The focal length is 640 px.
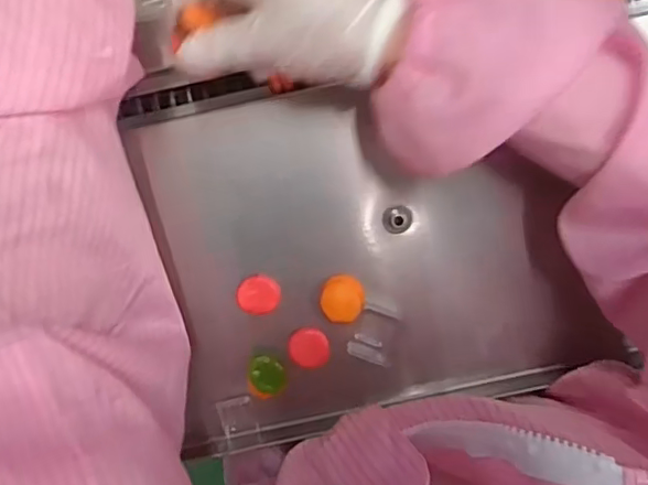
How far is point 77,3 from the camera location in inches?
11.67

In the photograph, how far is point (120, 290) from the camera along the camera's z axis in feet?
1.144

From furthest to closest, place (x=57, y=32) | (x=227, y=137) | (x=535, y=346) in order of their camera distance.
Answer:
(x=535, y=346) > (x=227, y=137) > (x=57, y=32)

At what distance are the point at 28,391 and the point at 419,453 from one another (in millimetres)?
183

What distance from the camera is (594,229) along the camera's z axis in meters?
0.353

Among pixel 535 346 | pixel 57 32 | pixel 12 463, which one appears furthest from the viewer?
pixel 535 346

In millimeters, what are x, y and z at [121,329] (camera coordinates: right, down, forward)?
(-113, 48, 355)

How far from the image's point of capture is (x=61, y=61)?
30.1 centimetres

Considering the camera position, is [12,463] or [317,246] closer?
[12,463]

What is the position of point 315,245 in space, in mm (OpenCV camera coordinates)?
(-6, 2, 462)

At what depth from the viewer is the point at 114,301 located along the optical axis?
345mm

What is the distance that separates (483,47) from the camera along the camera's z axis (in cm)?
27.5

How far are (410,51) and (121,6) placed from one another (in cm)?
14.7

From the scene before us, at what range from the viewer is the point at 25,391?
281 millimetres

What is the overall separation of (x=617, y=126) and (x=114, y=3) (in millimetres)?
251

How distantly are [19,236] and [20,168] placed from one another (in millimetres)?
32

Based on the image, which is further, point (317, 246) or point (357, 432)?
point (317, 246)

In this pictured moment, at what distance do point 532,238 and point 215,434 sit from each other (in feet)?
0.857

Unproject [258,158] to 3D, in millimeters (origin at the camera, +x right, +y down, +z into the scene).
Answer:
(-45, -58, 440)

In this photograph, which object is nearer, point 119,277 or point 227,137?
point 119,277

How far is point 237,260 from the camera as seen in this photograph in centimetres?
45.1

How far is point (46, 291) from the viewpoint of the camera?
1.002ft

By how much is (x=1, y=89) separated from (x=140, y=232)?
0.339ft
